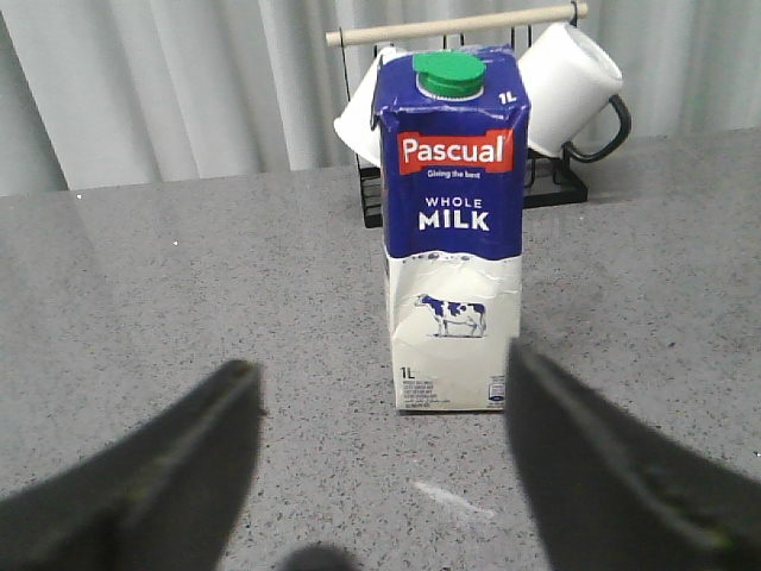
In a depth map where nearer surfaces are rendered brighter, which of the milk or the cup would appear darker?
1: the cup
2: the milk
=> 1: the cup
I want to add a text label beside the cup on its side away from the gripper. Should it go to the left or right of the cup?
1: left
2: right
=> 2: right
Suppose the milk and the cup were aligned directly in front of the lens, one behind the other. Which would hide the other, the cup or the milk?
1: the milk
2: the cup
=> 1: the milk
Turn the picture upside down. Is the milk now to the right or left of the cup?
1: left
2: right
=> 2: right
